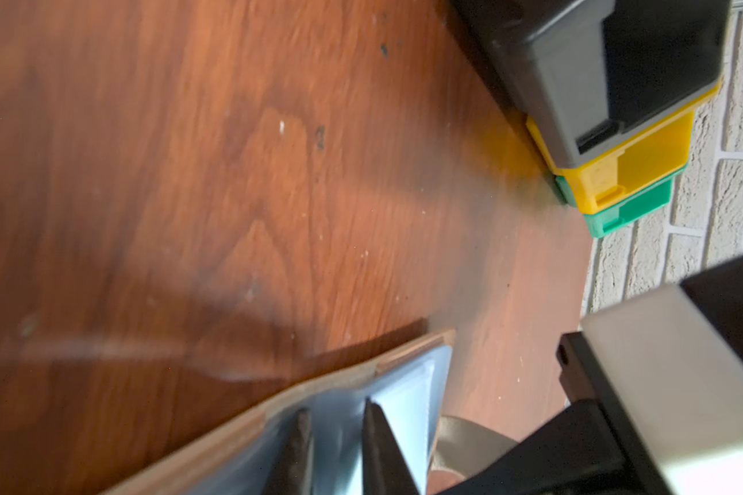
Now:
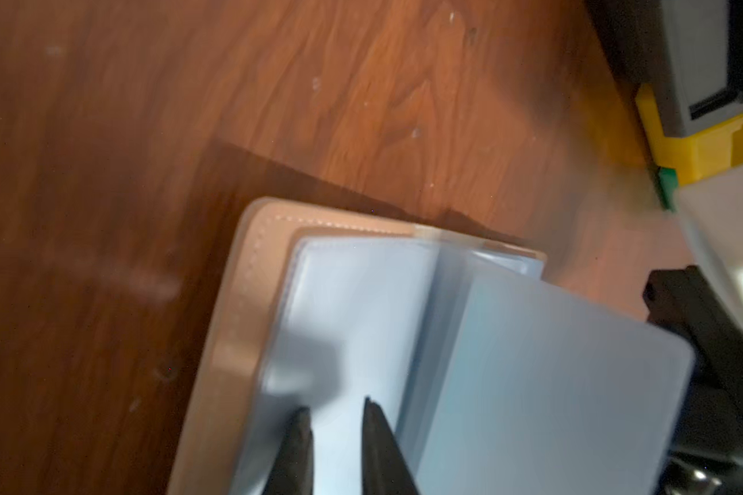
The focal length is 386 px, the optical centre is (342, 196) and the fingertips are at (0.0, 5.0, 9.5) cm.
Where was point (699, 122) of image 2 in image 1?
[586, 155]
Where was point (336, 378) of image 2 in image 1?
out of view
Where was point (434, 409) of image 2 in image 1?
out of view
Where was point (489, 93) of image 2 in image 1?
[357, 192]
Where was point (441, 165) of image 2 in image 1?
[301, 306]
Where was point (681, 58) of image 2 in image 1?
[564, 106]
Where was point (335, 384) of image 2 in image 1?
out of view
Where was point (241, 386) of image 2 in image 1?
out of view
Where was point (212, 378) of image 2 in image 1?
out of view
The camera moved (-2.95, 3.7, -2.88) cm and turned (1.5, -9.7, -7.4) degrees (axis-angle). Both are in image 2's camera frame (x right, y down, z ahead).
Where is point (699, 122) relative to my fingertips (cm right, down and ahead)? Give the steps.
Same point in image 1: (586, 155)
Lens distortion: small
With the camera's turn undone = (586, 155) rotated by (-1.5, 9.7, 7.4) degrees = (692, 201)
Shift in y = 201 - 122 = 79 px
Pixels from centre = 201 - 196 = 5 px
Depth = (focal length * move down - pixels from centre * move ahead) / shift = (386 * 3.7 - 5 * (-2.88)) / 79 = (1428.2 - (-14.4)) / 79 = 1442.6 / 79 = 18.3 cm
Right of the camera: about 17.0 cm
Down from the camera: about -3.3 cm
From the fingertips = (right, down, depth) - fingertips = (17.0, -3.3, 18.3) - (0.0, 5.0, 9.5) = (17.0, -8.3, 8.8) cm
If I closed now, would that point be between the fingertips? no
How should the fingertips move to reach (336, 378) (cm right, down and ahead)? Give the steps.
Same point in image 1: out of view, so can't triangulate
Depth: about 10.3 cm
Right of the camera: about -0.1 cm
Down from the camera: about 4.5 cm
From the fingertips = (right, down, depth) - fingertips = (-0.1, 4.5, 10.3) - (0.0, 5.0, 9.5) = (-0.1, -0.5, 0.8) cm
If I closed now, would that point be between the fingertips? maybe
